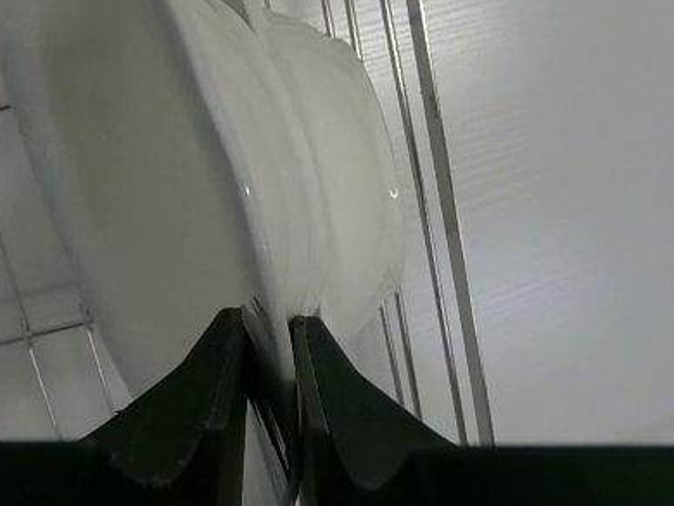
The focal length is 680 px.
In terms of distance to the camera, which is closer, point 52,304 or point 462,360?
point 52,304

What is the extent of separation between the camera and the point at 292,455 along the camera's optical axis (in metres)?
0.124

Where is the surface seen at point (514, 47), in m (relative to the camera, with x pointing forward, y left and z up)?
(0.370, -0.094, 0.110)

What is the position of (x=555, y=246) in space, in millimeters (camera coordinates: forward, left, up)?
(400, -124, 4)

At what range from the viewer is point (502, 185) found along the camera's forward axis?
1.263ft

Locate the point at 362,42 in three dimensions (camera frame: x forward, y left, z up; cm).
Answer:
(35.0, -1.3, 10.9)

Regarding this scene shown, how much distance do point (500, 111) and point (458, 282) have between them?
3.82 inches

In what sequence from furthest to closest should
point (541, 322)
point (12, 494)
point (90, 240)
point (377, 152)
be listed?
1. point (541, 322)
2. point (90, 240)
3. point (377, 152)
4. point (12, 494)

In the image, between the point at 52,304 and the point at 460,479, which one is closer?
the point at 460,479

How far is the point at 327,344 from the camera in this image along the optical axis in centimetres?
12.3

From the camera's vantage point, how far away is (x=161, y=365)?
20.3 cm

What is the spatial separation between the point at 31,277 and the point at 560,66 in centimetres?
30.4

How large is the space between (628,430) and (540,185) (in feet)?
0.556

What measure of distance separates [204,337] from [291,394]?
0.062 feet

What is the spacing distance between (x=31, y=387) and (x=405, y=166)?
0.761 ft

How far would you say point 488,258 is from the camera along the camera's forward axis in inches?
15.44

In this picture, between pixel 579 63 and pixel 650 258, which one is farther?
pixel 650 258

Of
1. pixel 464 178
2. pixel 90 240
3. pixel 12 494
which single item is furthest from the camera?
pixel 464 178

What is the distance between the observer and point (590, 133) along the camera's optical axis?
39.1 centimetres

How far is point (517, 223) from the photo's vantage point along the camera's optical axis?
0.392m

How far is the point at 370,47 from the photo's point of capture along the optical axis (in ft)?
1.154

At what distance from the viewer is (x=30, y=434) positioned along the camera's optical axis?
355mm

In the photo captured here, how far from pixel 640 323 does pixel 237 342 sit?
36.1 cm
